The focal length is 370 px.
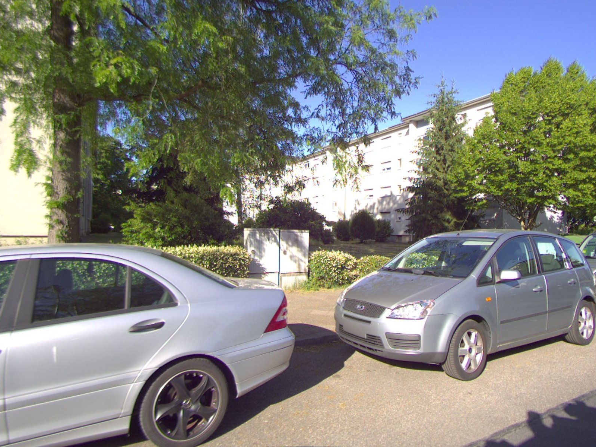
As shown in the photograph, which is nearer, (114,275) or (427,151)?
(114,275)

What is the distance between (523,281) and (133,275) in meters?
4.45

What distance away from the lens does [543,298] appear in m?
4.60

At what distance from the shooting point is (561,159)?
1795 centimetres

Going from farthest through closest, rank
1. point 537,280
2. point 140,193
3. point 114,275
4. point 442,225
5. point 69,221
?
point 140,193 → point 442,225 → point 69,221 → point 537,280 → point 114,275

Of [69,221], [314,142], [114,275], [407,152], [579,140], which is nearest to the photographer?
[114,275]

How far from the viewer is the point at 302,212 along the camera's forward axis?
29623 mm

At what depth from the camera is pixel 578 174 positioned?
17.1 metres

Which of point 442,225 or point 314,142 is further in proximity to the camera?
point 442,225

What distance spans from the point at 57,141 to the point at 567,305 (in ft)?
37.3

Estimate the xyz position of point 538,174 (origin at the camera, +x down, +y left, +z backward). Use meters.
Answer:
(-2.32, -11.90, -17.79)

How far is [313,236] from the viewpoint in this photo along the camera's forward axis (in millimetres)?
29782

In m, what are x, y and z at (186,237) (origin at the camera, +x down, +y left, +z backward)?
(0.59, 4.81, -15.95)

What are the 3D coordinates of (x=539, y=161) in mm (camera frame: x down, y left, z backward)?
(-2959, -12086, -18063)

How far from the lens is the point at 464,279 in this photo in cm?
409

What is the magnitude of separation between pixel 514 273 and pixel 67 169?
408 inches

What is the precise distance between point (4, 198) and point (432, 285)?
20624mm

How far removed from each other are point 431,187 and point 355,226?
8.40 metres

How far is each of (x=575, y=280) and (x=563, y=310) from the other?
2.75 ft

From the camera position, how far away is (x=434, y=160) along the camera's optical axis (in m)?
27.1

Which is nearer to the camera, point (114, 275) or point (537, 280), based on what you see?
point (114, 275)

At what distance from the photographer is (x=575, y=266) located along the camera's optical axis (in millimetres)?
5289

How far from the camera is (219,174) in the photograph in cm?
787
